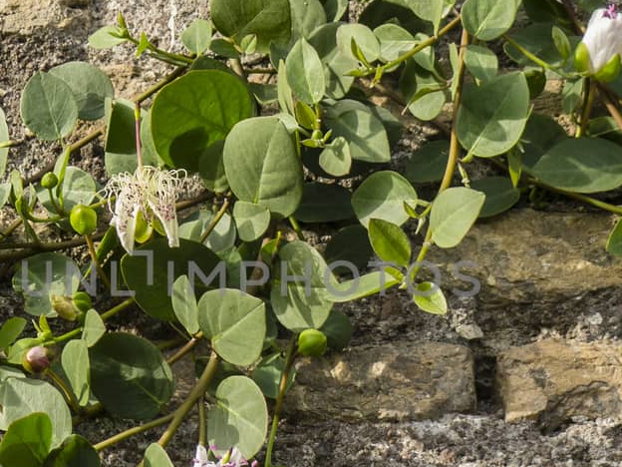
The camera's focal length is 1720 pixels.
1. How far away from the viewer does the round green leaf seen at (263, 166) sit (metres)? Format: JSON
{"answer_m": 0.657}
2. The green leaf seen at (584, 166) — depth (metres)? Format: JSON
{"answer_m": 0.678}
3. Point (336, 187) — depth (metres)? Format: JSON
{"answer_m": 0.690}
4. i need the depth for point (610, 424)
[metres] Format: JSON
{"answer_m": 0.665}
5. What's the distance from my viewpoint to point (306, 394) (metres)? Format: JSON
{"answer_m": 0.670}
